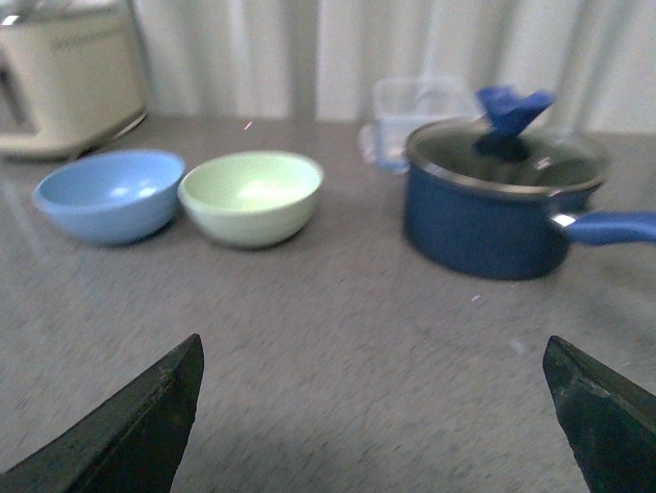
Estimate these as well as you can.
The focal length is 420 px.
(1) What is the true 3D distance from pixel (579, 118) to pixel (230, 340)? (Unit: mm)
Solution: roughly 707 millimeters
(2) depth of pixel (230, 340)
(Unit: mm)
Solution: roughly 301 millimeters
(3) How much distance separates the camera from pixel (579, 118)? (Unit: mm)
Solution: roughly 707 millimeters
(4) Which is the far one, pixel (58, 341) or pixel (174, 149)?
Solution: pixel (174, 149)
